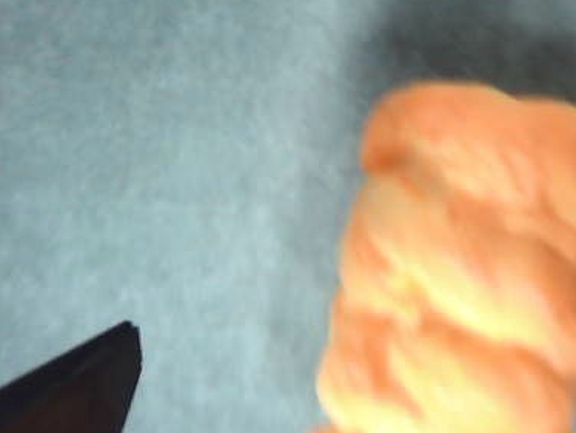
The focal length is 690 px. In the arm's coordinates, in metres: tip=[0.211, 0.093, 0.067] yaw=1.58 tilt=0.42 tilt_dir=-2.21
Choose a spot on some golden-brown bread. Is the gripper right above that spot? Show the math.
Golden-brown bread: pixel (481, 318)
Going straight down, the gripper lands at: (409, 330)
Error right in the picture ≈ 0.014 m
Error up in the picture ≈ 0.004 m
Picture right, in the arm's axes = (cos(yaw), sin(yaw)) = (cos(1.58), sin(1.58)) = (-0.009, 1.000)
Picture up, in the arm's axes = (-sin(yaw), cos(yaw)) = (-1.000, -0.009)
Move = error right * picture right + error up * picture up = 0.014 * (-0.009, 1.000) + 0.004 * (-1.000, -0.009) = (-0.004, 0.014) m
Target = tip + move = (0.211, 0.093) + (-0.004, 0.014) = (0.207, 0.107) m
Length of the move = sqrt((-0.004)^2 + 0.014^2) = 0.015 m
Lined up (within 0.02 m)? 0.015 < 0.02, so yes
